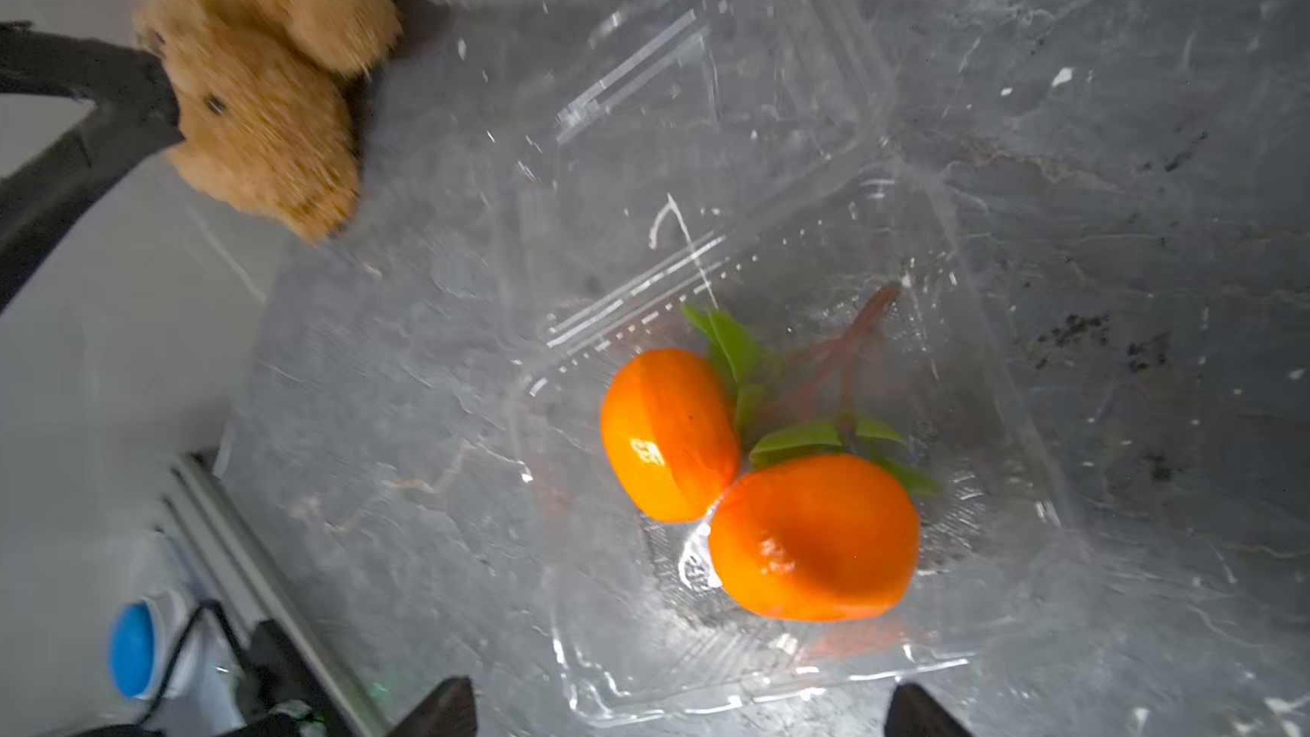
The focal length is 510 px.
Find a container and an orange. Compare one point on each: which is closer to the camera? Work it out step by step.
Container: at (709, 180), depth ≈ 23.1 cm
Orange: at (816, 522), depth ≈ 13.6 cm
Depths: 13.6 < 23.1
Closer: orange
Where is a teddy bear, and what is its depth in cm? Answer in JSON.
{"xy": [265, 32], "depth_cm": 31.2}
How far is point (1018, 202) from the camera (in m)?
0.176
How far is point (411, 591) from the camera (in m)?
0.305
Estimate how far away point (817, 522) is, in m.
0.136
